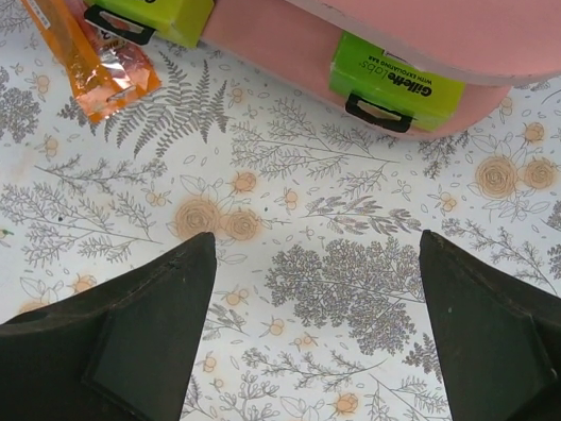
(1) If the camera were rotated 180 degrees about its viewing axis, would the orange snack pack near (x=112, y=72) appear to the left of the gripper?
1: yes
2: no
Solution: 2
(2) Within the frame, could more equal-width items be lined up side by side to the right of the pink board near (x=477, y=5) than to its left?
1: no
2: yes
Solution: 1
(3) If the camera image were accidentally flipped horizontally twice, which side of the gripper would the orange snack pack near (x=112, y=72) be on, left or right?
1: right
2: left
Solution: 2
